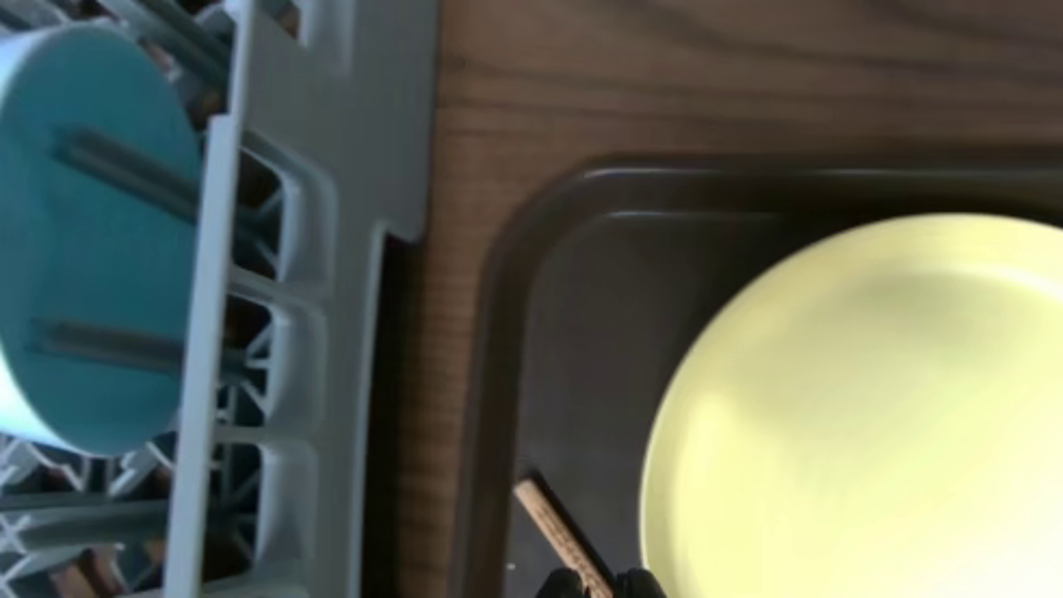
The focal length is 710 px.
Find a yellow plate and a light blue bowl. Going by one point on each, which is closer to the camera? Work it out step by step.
Yellow plate: at (953, 469), depth: about 20.7 cm
Light blue bowl: at (22, 254), depth: about 15.8 cm
Depths: 15.8 < 20.7
Answer: light blue bowl
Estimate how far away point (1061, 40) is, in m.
0.24
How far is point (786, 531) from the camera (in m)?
0.21
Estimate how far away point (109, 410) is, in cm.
18.8
